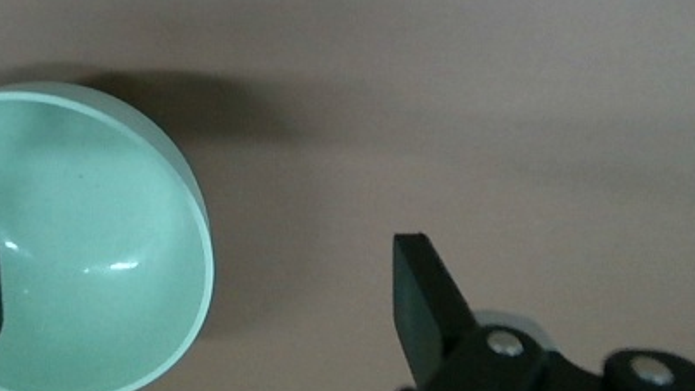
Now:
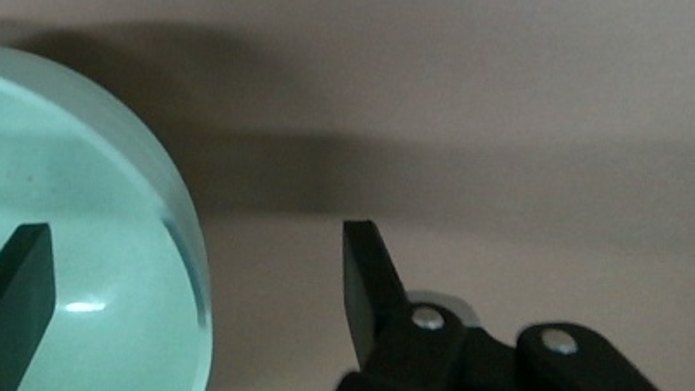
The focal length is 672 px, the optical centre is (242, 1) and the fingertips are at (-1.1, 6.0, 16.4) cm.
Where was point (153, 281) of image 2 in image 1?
[167, 251]
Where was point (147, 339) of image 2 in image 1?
[159, 294]
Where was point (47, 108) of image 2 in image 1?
[102, 117]
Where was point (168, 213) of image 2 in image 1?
[184, 200]
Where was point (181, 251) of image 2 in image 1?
[192, 230]
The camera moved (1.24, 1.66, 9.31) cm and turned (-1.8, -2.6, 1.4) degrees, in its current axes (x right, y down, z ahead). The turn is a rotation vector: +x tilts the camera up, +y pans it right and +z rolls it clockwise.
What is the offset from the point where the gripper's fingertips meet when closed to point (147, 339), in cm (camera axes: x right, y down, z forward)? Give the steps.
Match in image 1: (159, 294)
Lens distortion: small
Corrected for the turn = (159, 294) rotated by (1.8, 2.6, -1.4) degrees = (197, 270)
Shift in y = 270 − 339 = -69 px
Pixels from centre = 270 − 1 = 269 px
Depth = (focal length × move down − pixels from centre × move ahead) / shift = (672 × 1.66 − 269 × 9.31) / (-69) = (1115.52 − 2504.39) / (-69) = -1388.87 / (-69) = 20.1 cm
Right of the camera ≈ -2.9 cm
Down from the camera ≈ 10.3 cm
Offset = (right, down, depth) − fingertips = (-2.9, 10.3, 20.1) − (-1.1, 6.0, 16.4) = (-1.8, 4.3, 3.7) cm
Between the fingers? no
